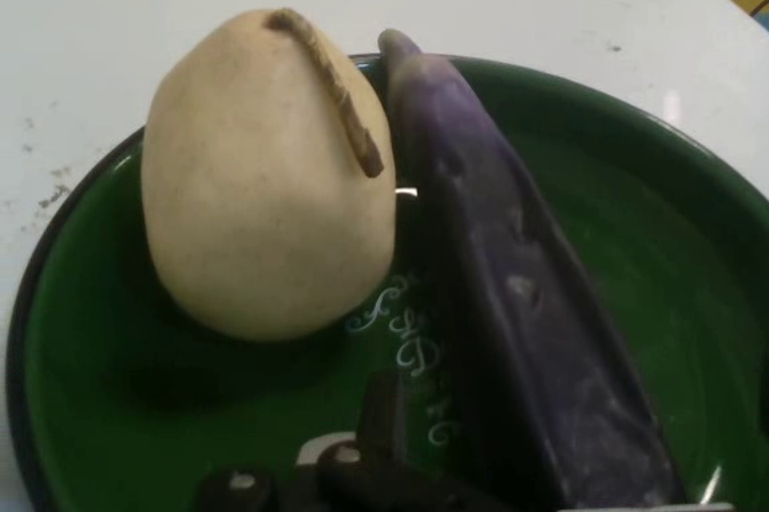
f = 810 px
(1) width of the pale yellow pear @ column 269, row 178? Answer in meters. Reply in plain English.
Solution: About 0.062 m.
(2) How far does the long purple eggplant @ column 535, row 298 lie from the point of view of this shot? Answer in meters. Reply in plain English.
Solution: Estimated at 0.212 m.
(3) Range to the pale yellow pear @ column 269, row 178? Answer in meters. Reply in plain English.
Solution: It's about 0.186 m away.
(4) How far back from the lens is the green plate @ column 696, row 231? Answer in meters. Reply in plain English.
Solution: Maybe 0.268 m.
